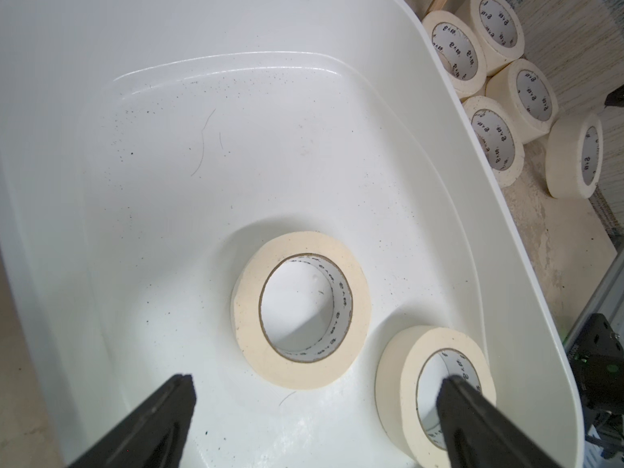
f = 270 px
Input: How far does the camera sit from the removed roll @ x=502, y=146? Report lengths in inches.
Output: 15.1
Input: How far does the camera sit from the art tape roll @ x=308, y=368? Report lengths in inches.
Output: 7.9
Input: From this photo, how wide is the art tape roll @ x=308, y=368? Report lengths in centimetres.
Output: 11.2
